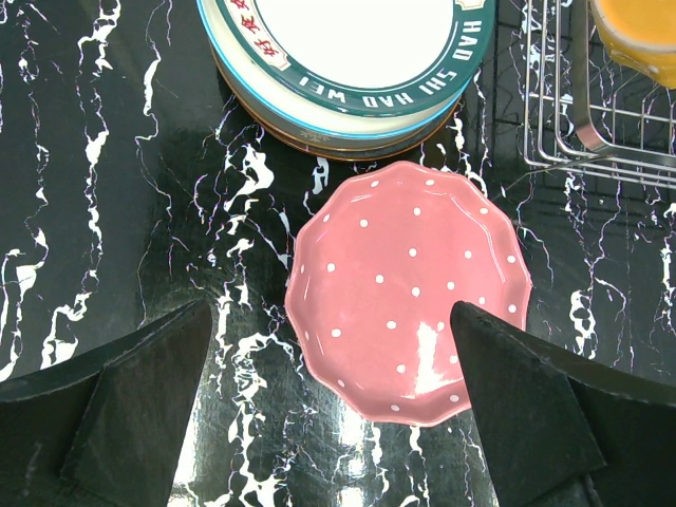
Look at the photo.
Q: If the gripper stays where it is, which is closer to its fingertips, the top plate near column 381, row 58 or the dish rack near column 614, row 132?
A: The top plate
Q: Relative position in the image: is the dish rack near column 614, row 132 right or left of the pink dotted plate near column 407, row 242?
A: Right
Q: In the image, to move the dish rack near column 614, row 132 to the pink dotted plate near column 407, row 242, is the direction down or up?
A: Down
